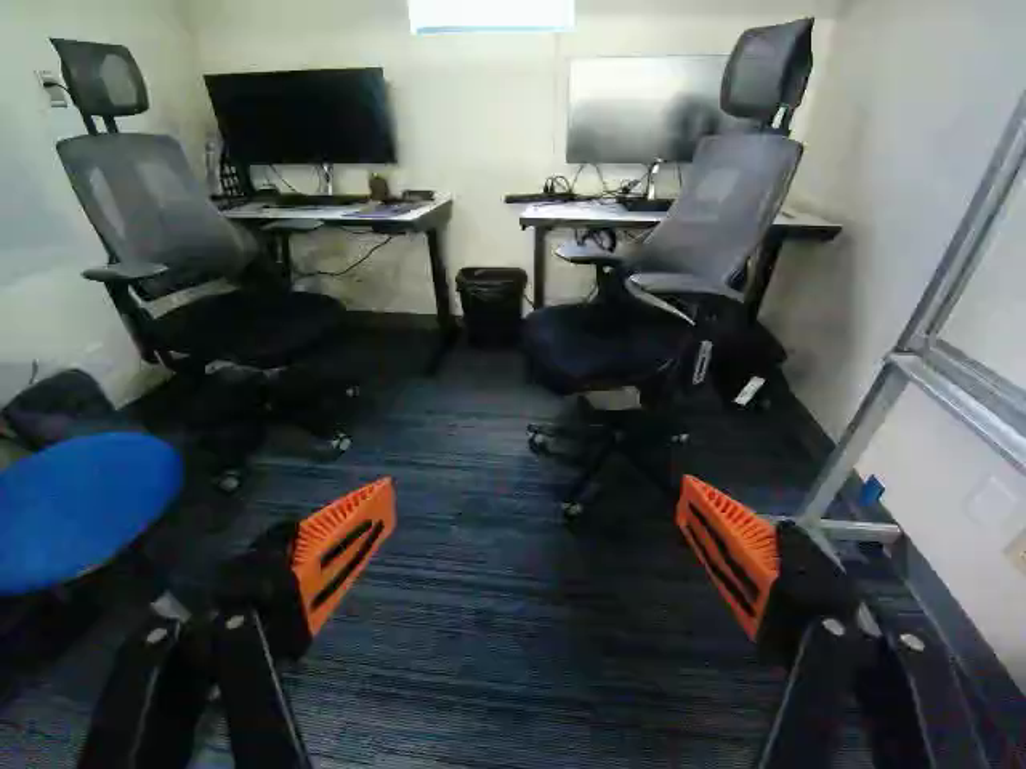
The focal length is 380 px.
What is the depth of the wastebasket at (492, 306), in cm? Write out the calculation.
True size: about 44.1 cm
Endpoints: (492, 268), (492, 346)
Apparent size = 346 - 268 = 78 px
Distance from the camera = focal length * true size / apparent size = 380 * 44.1 / 78 = 214.8 cm
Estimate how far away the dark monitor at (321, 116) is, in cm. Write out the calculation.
True size: about 81.6 cm
Endpoints: (217, 118), (392, 115)
Apparent size = sqrt((392 - 217)^2 + (118 - 115)^2) = 175 px
Distance from the camera = focal length * true size / apparent size = 380 * 81.6 / 175 = 177.2 cm
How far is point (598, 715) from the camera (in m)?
0.826
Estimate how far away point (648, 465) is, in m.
1.392
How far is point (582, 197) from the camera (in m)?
1.931
